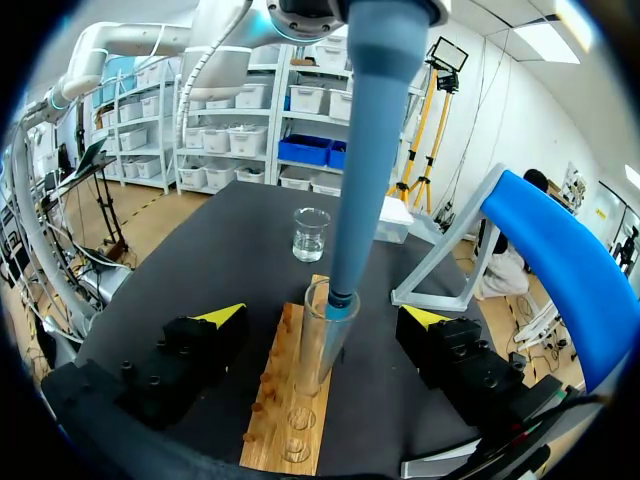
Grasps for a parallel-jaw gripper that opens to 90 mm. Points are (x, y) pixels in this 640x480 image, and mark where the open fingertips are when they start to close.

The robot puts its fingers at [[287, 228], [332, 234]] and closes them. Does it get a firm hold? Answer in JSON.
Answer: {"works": true}

